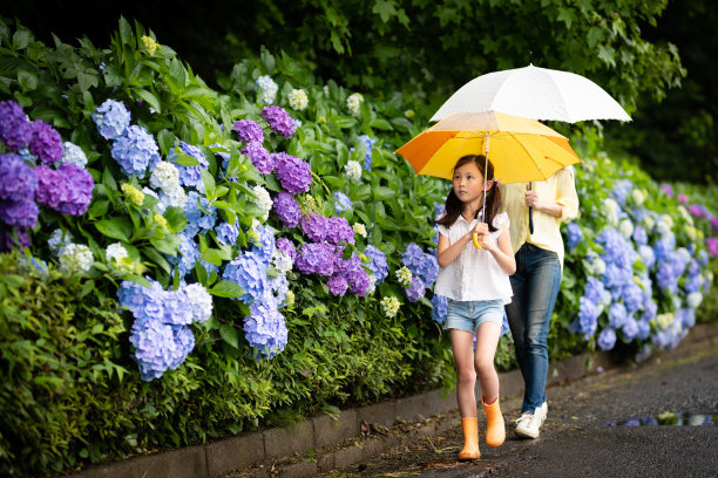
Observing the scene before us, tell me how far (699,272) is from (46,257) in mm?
7468

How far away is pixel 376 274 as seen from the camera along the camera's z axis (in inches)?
184

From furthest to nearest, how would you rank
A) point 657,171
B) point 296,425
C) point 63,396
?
point 657,171 > point 296,425 > point 63,396

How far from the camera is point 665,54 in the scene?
6.39 meters

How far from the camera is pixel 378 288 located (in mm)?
4832

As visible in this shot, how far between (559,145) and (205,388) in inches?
91.8

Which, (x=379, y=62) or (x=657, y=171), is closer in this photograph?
(x=379, y=62)

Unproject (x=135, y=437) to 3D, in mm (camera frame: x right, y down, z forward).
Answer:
(-939, 836, 3383)

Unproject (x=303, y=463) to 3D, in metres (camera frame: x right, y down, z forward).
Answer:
(-0.28, 1.11, 3.98)

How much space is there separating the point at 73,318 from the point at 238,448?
1084 millimetres

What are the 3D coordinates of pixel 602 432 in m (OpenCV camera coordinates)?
(1.47, 1.18, 4.87)

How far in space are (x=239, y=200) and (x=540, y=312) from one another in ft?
6.31

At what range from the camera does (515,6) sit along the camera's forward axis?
6137 mm

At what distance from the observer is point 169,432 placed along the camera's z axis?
3623mm

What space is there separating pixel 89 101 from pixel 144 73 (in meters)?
0.34

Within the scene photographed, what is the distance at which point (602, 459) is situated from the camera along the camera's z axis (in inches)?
164

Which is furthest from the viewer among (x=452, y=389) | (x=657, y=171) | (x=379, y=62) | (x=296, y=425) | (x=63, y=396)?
(x=657, y=171)

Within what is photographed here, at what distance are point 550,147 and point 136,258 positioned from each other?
237 centimetres

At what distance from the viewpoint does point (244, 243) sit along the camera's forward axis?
3.80 meters

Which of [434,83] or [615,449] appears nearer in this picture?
[615,449]

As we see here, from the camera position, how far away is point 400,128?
5891mm

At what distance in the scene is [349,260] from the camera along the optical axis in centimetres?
442

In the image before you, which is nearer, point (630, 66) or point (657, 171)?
point (630, 66)
